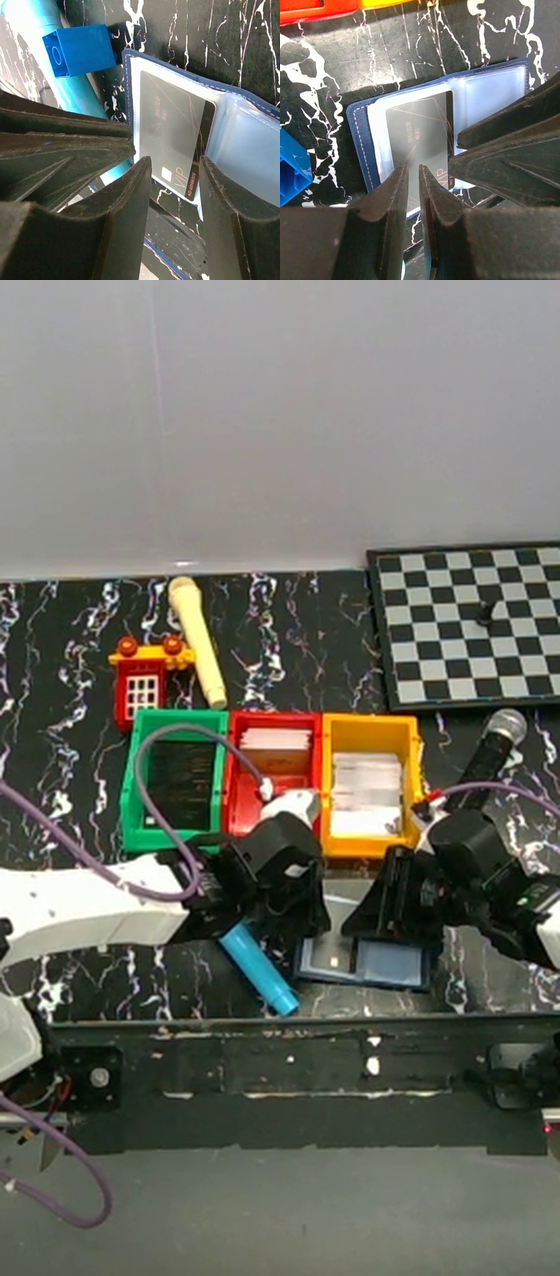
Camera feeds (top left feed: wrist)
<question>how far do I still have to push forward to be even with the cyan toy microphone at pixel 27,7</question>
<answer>13.1cm</answer>
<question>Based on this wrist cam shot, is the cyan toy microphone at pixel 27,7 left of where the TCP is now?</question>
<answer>yes</answer>
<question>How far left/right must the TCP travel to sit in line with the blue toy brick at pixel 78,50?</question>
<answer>left by 6.8cm</answer>
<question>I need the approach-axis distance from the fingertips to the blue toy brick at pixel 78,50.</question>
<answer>7.3cm</answer>
